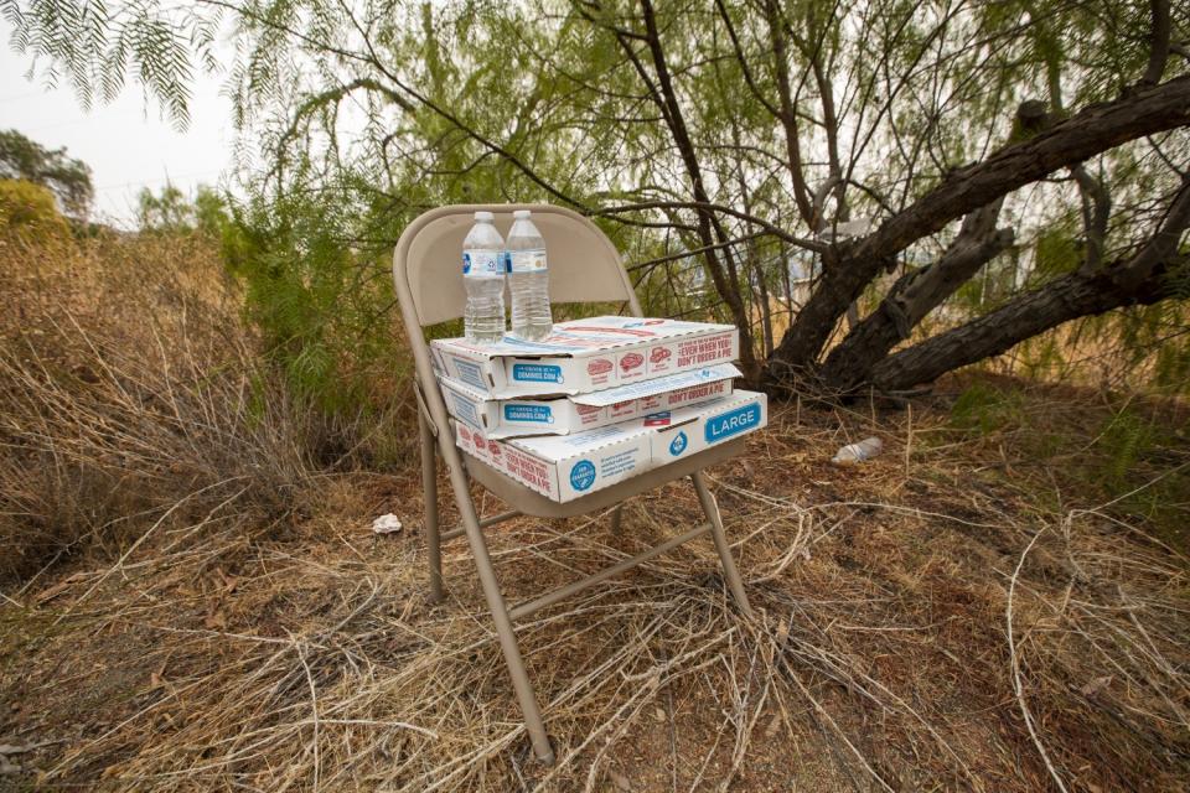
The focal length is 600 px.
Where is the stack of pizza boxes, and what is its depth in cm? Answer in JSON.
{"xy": [596, 400], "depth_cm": 73.6}
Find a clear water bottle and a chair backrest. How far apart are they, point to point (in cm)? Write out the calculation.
Clear water bottle: at (528, 280), depth ≈ 96.8 cm
Chair backrest: at (443, 262), depth ≈ 93.4 cm
Difference across the image ≈ 13.1 cm
Depth difference = 96.8 - 93.4 = 3.4 cm
Total distance = √(difference across the image² + depth difference²) = √(13.1² + 3.4²) = 13.5 cm
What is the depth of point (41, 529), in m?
1.30
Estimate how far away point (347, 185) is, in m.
1.29
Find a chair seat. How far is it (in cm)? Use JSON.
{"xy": [598, 497], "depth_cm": 75.4}
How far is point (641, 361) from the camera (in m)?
0.80
